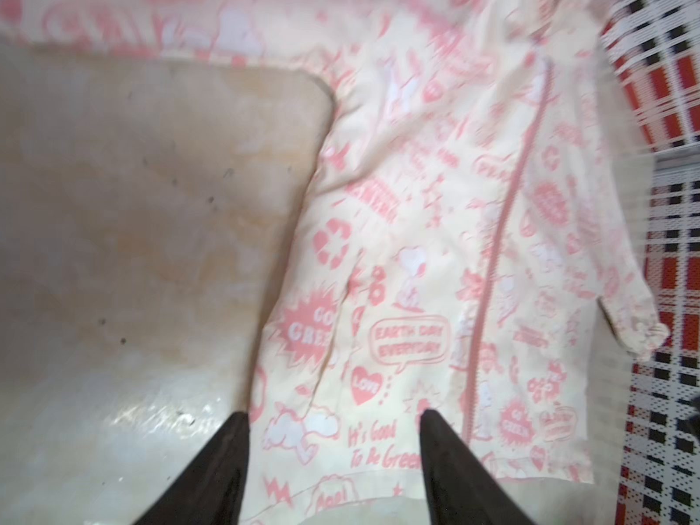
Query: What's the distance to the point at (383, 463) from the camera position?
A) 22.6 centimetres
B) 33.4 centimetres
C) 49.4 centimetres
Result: A
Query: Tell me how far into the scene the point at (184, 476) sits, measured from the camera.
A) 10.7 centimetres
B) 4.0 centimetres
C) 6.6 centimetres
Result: C
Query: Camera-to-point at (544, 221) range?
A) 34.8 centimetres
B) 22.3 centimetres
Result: A
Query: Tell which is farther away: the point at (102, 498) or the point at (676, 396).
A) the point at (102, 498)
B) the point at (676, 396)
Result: B
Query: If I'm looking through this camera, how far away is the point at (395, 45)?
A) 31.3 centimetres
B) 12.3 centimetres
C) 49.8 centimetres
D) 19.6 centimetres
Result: D
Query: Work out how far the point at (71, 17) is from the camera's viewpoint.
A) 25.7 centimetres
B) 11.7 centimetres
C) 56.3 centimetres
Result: B
